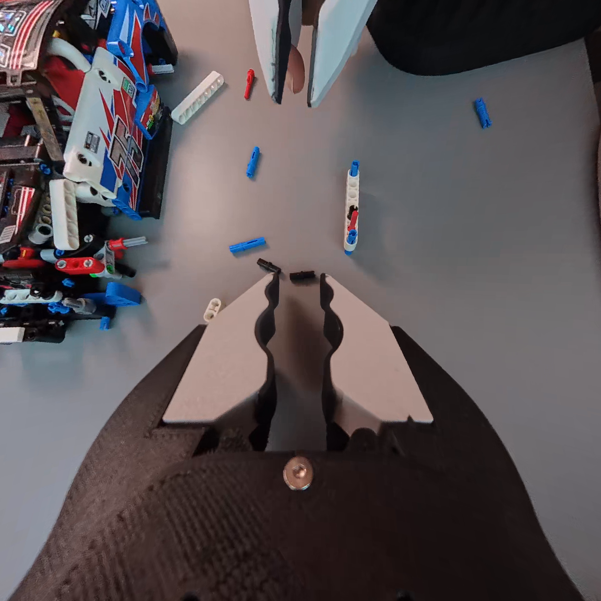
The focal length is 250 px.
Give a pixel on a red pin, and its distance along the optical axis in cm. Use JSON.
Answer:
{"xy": [249, 83], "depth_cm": 20.6}

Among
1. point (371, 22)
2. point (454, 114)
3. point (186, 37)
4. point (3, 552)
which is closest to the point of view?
point (3, 552)

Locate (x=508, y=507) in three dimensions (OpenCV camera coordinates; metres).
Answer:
(0.040, 0.040, 0.049)

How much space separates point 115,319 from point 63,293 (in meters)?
0.031

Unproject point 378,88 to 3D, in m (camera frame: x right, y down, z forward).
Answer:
(0.062, -0.169, 0.201)

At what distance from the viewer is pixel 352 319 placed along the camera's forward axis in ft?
0.322

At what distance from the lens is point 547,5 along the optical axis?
7.26 inches

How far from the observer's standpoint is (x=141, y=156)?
0.599ft

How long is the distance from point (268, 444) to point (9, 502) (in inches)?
5.83

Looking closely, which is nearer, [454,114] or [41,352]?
[41,352]

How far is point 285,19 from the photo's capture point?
0.105m

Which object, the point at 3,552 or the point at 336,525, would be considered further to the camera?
the point at 3,552

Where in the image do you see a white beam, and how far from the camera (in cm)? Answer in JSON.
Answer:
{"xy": [351, 208], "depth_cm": 14.9}

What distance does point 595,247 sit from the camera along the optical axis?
157 mm

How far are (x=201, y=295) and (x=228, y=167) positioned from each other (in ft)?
0.330

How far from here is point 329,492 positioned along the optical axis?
0.156ft

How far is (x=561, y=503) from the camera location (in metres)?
0.124

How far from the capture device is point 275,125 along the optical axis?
198mm
